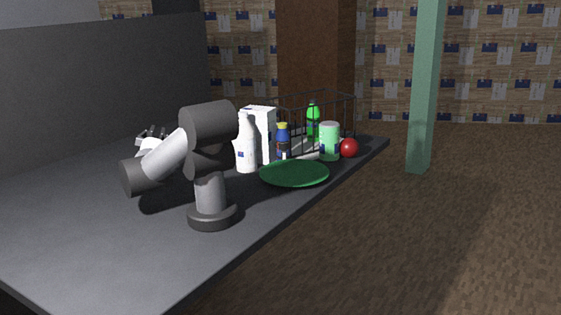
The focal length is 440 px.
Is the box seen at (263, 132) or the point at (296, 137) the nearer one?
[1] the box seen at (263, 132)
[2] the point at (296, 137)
1
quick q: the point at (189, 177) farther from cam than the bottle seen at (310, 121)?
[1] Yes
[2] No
2
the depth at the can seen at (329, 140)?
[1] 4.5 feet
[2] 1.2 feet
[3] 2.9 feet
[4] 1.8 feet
1
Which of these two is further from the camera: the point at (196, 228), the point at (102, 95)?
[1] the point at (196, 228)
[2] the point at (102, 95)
2
